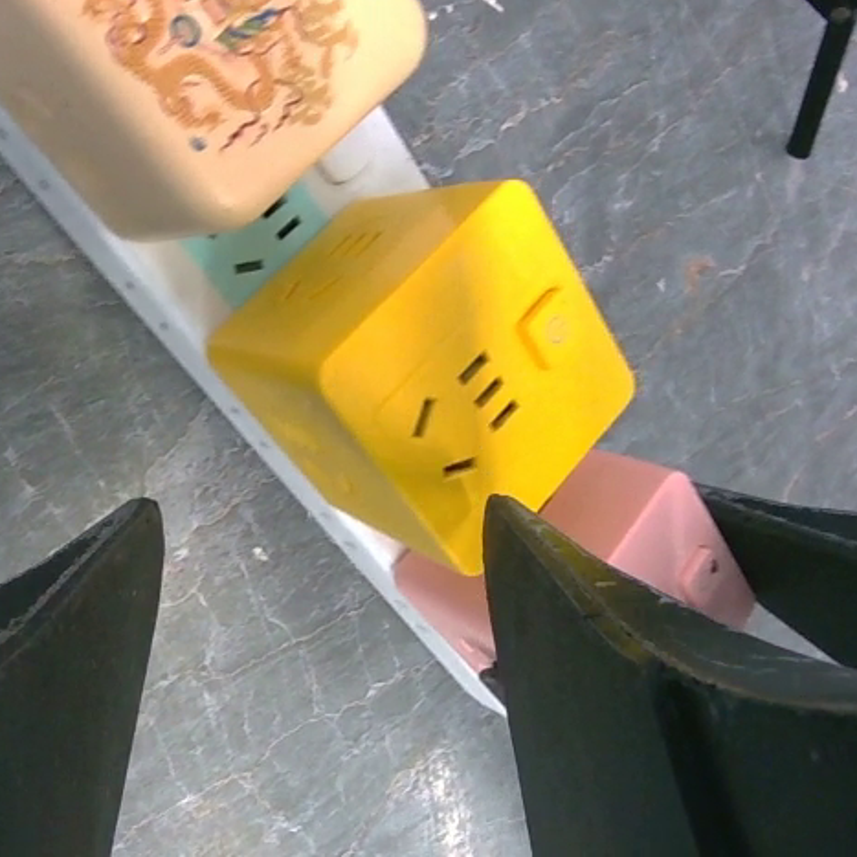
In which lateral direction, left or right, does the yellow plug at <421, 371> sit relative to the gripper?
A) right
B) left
A

